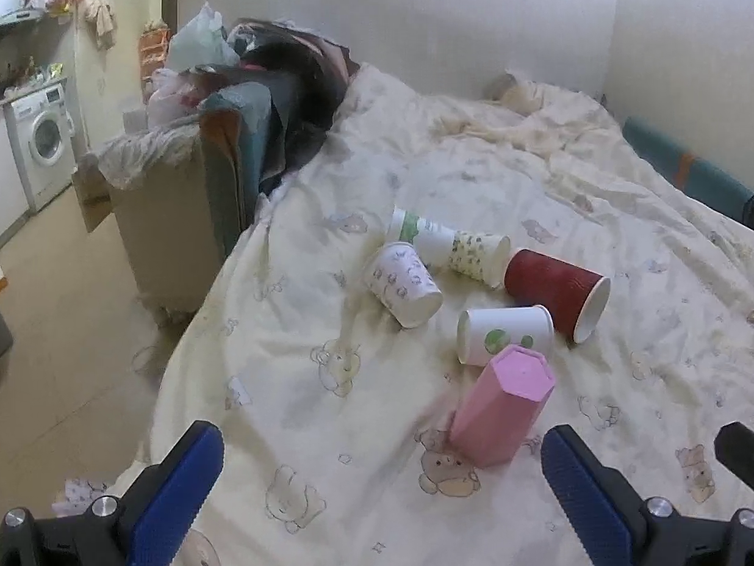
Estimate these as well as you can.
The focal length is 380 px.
If a marble started at the pink hexagonal cup at (506, 399) and rolled straight toward the left edge of the photo, would it cross the photo's centre line? -> yes
If a ripple spread out evenly in all directions from the camera, which object would it pass second, the small lilac-print cup at (394, 275) or the pink hexagonal cup at (506, 399)? -> the small lilac-print cup
